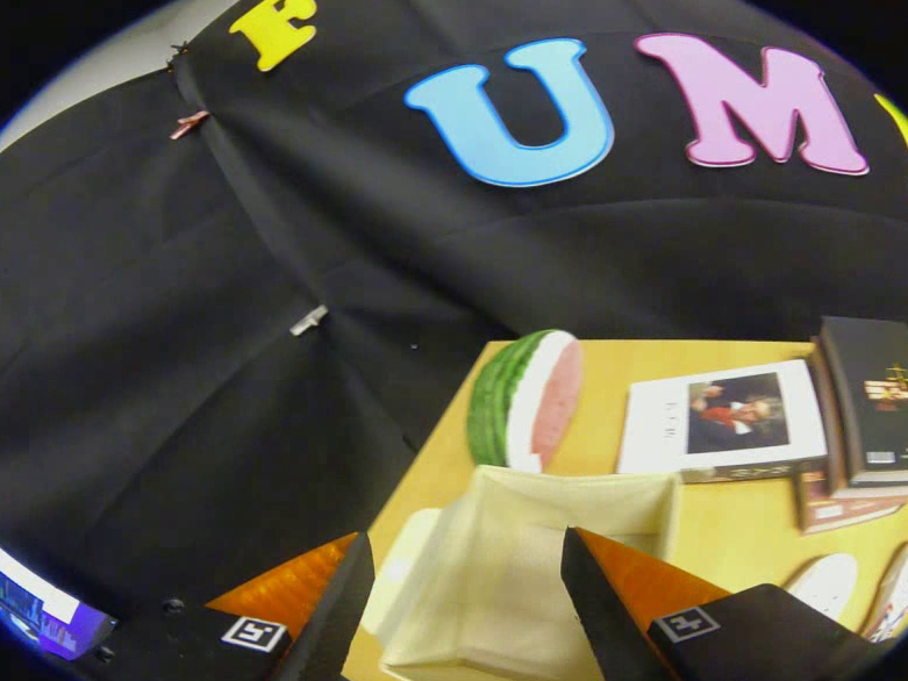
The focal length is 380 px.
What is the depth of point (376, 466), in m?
1.178
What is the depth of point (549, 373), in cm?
57.3
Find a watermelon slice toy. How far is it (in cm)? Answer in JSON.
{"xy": [527, 389], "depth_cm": 55.4}
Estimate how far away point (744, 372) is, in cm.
45.6
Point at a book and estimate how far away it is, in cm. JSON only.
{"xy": [722, 424], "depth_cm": 42.2}
